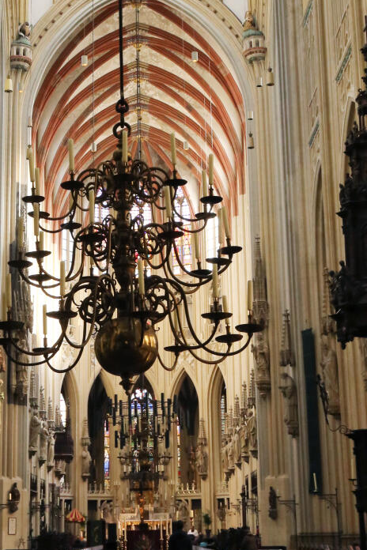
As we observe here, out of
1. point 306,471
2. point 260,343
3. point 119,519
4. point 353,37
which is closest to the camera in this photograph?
point 353,37

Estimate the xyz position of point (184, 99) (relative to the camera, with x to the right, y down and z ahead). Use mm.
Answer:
(62, -6740, 44396)

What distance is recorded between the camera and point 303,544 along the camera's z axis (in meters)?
24.8

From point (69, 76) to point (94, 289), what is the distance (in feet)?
90.2

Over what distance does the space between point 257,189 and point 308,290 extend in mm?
9160

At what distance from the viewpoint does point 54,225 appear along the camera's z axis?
47.5m

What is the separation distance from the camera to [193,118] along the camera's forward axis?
4549cm

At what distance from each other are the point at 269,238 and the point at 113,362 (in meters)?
18.8

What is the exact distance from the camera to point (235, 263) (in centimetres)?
4504

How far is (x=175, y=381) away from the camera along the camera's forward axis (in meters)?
55.0

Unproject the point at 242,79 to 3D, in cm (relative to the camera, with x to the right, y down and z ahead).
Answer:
(179, -588, 3467)

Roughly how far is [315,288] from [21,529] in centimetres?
1198

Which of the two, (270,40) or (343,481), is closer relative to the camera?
(343,481)

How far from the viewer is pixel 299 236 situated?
2609 centimetres

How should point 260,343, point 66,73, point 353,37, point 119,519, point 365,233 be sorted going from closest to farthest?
point 365,233, point 353,37, point 260,343, point 66,73, point 119,519

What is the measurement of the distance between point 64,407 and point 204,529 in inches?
318

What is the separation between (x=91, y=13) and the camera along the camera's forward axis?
35.9 m

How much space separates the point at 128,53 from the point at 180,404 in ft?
73.4

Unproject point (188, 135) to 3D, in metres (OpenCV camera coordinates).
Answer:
(0.22, -5.73, 47.48)

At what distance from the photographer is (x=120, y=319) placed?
43.2ft

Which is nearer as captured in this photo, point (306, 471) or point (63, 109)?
point (306, 471)

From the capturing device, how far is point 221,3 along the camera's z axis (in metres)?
35.1
